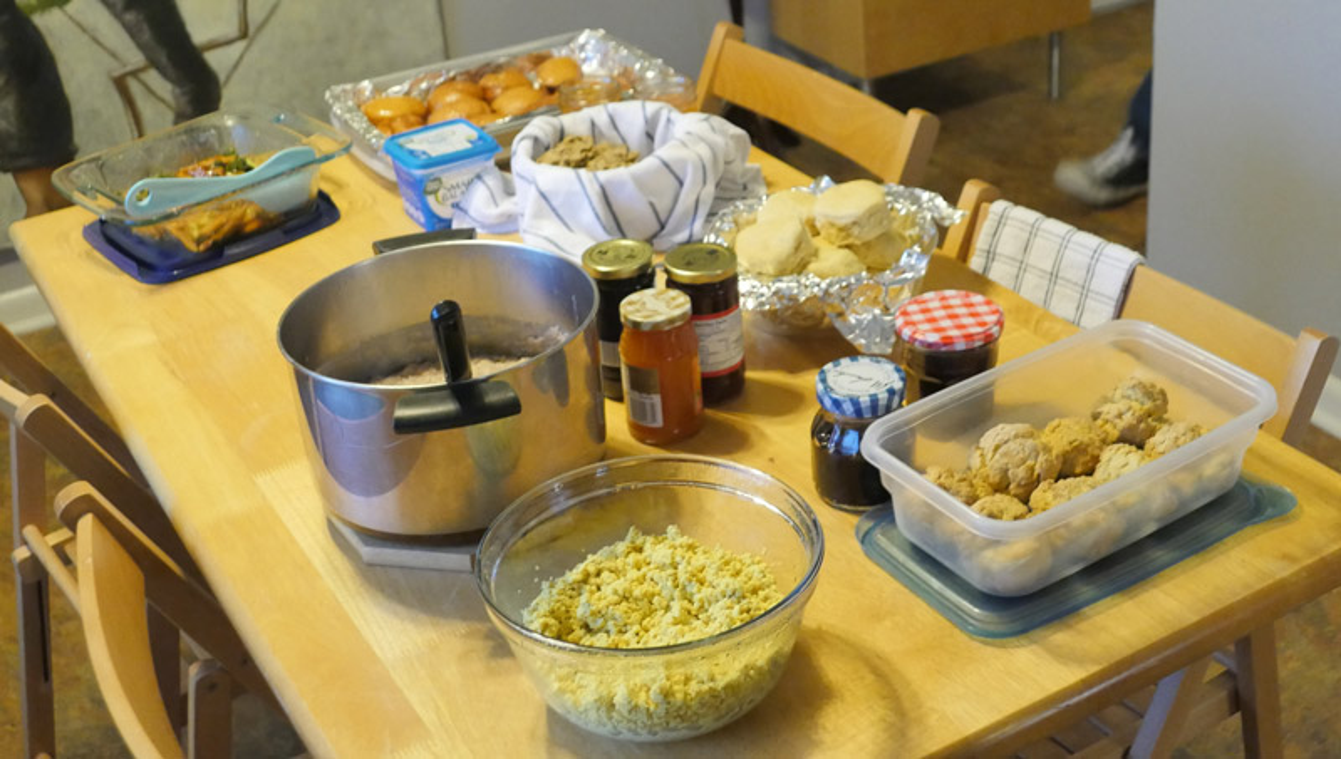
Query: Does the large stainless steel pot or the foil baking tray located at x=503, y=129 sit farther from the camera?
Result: the foil baking tray
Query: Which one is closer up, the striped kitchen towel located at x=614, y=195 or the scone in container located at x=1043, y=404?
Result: the scone in container
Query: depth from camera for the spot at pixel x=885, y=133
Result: 220 centimetres
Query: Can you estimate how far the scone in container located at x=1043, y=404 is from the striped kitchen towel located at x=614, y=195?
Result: 56 centimetres
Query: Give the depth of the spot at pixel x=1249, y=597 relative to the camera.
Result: 147 centimetres
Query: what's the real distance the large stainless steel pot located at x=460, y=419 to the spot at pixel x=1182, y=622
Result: 54 centimetres
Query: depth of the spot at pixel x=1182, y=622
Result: 145 centimetres
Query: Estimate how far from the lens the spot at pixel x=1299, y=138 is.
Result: 270 centimetres
